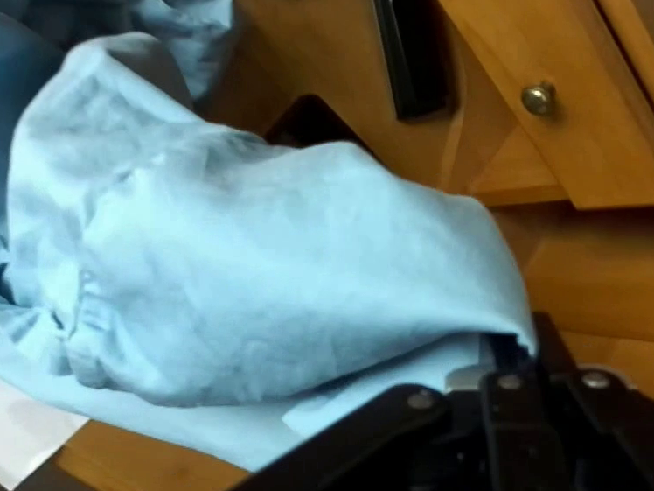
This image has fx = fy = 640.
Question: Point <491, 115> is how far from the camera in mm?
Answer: 596mm

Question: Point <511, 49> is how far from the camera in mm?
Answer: 376mm

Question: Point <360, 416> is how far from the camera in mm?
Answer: 114mm

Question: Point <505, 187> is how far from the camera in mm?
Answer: 545mm

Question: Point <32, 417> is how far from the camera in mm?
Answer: 424mm

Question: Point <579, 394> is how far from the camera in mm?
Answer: 118mm

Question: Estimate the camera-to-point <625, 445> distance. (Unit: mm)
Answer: 94mm

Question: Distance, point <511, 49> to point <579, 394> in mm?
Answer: 303mm

